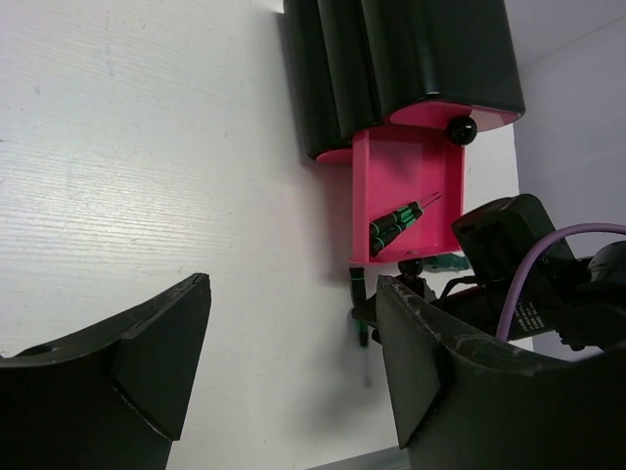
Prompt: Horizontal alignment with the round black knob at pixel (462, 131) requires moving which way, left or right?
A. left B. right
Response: B. right

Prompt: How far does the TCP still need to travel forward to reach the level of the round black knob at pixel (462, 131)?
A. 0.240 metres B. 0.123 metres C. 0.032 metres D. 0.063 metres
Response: A. 0.240 metres

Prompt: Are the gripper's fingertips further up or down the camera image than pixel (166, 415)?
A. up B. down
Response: A. up

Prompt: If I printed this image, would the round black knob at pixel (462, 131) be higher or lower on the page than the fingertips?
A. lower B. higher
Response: B. higher

